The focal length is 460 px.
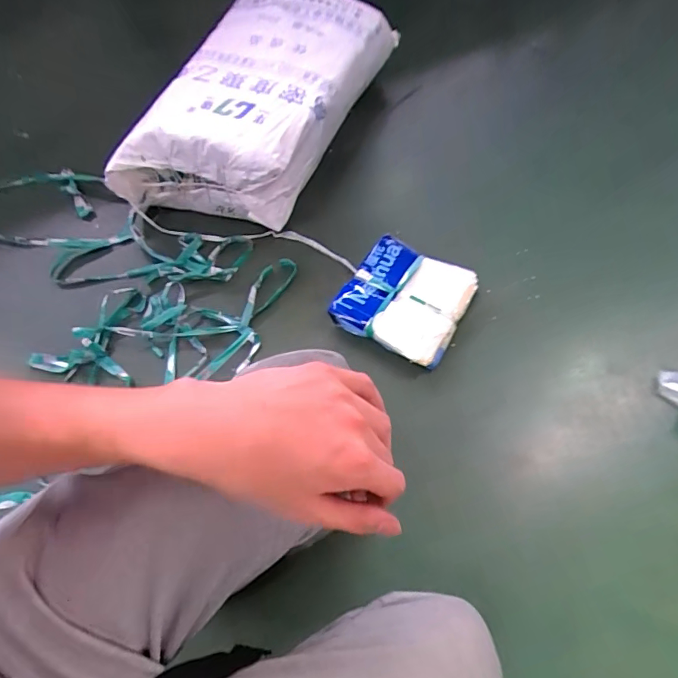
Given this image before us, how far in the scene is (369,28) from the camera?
1143 millimetres

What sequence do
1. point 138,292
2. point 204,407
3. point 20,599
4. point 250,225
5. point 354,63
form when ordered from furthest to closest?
point 354,63 → point 250,225 → point 138,292 → point 20,599 → point 204,407

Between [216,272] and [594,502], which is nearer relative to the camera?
[594,502]

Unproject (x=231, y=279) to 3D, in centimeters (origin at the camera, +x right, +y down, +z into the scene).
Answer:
(-22.4, -12.4, 94.6)

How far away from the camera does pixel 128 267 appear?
3.230 ft

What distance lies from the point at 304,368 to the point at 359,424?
0.159ft

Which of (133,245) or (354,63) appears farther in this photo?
(354,63)

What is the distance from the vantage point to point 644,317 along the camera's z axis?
3.342ft

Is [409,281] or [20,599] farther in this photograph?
[409,281]

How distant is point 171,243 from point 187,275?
0.12m

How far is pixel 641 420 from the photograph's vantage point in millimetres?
808

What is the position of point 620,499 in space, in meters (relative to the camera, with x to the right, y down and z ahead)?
(0.471, 0.269, 0.763)

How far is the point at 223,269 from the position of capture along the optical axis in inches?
37.01

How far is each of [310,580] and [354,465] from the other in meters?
0.55

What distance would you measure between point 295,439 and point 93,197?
1.04 metres

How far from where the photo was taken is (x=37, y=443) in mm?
263

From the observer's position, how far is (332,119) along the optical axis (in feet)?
3.18

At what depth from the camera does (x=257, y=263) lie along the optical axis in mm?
1029

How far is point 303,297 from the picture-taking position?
3.109 feet

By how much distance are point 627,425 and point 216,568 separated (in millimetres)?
781

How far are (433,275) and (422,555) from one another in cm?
51.0

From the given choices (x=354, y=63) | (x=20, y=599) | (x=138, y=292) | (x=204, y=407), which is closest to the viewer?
(x=204, y=407)

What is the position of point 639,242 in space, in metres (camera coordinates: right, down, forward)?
(0.716, -0.229, 1.090)
